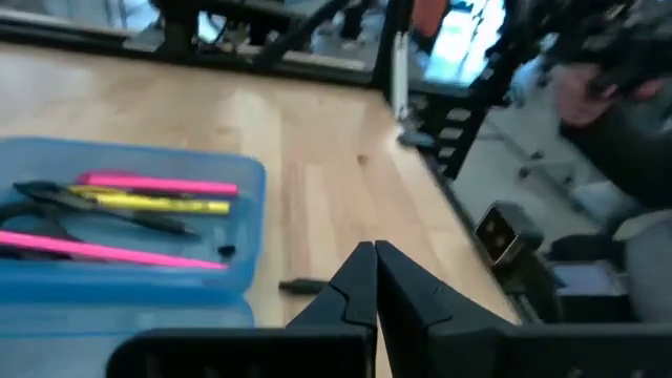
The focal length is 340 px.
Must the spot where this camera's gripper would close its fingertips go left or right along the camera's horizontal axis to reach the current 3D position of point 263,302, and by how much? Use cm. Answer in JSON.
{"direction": "left", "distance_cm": 6.2}

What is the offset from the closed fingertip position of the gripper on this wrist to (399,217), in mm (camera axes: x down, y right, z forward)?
(6, 50, 229)

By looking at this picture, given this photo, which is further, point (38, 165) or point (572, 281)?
point (572, 281)

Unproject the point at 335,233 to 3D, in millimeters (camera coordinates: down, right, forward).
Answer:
(36, -3, 303)

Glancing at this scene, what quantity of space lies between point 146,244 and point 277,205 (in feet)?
0.375

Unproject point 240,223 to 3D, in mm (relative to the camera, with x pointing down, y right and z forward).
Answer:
(26, -83, 290)

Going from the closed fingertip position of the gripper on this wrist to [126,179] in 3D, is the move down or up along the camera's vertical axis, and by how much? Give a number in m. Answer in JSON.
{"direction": "up", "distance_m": 0.031}

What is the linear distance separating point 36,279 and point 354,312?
210 mm

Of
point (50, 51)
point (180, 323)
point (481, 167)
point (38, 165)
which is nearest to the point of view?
point (180, 323)

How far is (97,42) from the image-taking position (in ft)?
1.770

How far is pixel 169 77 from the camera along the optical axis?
0.522 m

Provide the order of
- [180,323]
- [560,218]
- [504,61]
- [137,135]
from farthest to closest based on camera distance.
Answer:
[560,218] > [504,61] > [137,135] > [180,323]

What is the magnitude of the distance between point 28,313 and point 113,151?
0.467 ft

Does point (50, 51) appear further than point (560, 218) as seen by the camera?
No

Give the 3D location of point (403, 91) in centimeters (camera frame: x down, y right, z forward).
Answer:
(-16.9, 10.8, 56.9)

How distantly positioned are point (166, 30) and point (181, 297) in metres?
0.508

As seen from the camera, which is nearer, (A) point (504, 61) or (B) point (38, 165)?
(B) point (38, 165)

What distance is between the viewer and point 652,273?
37.2 centimetres

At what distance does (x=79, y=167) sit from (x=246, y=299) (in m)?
0.193

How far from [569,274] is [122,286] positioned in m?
0.439

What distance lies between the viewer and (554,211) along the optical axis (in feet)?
6.002

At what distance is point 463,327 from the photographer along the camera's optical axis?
0.185ft

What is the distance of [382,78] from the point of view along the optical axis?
61.6cm

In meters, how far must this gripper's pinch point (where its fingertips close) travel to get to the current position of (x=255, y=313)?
0.148

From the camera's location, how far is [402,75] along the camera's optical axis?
0.572 m

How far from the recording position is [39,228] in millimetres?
239

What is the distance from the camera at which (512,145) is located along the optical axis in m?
2.490
